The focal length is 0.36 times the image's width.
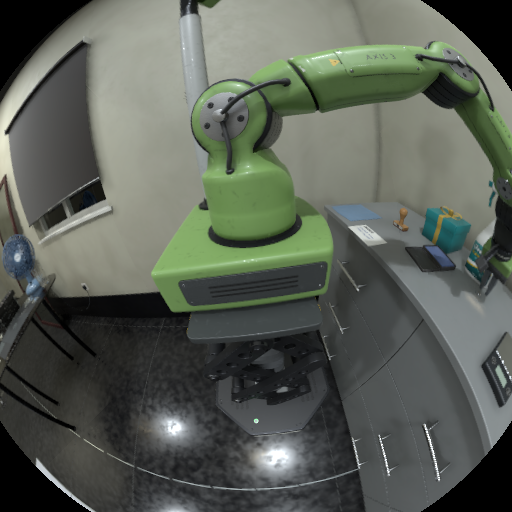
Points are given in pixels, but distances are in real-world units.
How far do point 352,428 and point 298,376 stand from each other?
2.060 ft

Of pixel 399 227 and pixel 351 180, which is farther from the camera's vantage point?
pixel 351 180

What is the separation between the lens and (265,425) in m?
0.524

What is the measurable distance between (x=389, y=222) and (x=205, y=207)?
63.3cm

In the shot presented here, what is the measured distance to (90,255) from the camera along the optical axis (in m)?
1.011

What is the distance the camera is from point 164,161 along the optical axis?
2.508ft

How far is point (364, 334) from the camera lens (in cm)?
51.7

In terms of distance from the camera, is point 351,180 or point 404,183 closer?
point 404,183

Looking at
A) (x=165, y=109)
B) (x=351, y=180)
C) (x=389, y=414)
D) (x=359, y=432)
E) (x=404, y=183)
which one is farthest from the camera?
(x=351, y=180)

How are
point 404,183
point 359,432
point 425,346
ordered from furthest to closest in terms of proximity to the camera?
point 404,183, point 359,432, point 425,346

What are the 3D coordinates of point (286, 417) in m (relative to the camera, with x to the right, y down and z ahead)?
(0.126, 0.668, 0.545)

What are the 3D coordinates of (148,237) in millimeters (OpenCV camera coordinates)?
(-658, -113, 989)

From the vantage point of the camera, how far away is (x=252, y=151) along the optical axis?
184 mm

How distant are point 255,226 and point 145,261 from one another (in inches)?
44.79

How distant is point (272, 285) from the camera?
0.742 ft

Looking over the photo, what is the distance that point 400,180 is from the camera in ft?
2.230

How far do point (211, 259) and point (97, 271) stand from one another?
151.9 centimetres

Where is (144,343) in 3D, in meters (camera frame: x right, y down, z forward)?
(-0.892, 0.700, 1.164)

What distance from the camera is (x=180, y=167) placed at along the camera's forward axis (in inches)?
31.26

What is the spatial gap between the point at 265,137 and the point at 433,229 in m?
0.615

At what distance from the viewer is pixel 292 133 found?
74.0 centimetres

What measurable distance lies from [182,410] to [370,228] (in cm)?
131.2

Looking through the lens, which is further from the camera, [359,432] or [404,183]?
[404,183]
